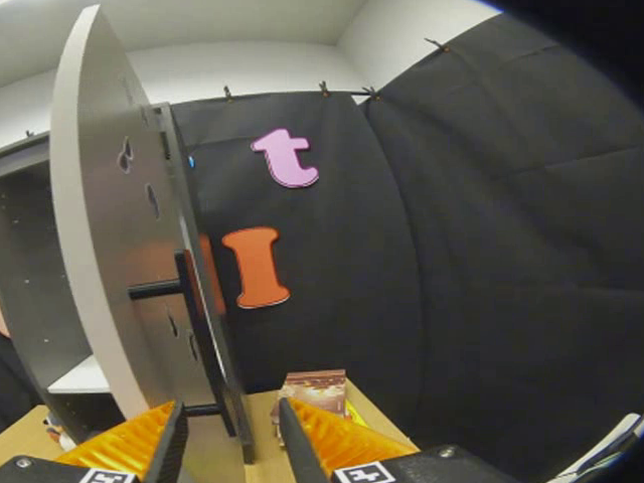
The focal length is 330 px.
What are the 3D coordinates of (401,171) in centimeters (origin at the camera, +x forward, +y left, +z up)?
(125.0, -33.7, 32.0)

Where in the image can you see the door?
(122, 262)

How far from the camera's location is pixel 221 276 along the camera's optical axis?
1045mm

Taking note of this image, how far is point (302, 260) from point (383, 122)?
76.4cm

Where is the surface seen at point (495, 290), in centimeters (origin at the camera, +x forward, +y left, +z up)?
(97.2, -60.9, -15.6)

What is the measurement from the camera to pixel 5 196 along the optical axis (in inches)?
17.13

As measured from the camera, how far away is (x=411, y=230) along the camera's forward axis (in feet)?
4.098

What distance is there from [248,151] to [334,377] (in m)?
0.915

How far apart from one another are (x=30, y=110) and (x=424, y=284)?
7.158ft

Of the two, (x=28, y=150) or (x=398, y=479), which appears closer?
(x=398, y=479)

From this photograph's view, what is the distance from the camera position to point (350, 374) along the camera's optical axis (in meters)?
1.136

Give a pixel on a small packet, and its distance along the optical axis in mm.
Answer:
[316,388], 807 mm

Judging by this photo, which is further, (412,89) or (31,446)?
(412,89)

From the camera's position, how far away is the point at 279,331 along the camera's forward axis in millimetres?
1082

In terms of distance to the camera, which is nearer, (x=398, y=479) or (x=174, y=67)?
(x=398, y=479)

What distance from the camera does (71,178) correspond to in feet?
0.375

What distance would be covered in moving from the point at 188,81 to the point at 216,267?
49.72 inches

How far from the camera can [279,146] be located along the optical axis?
1.141m

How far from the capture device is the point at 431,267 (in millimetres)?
1189
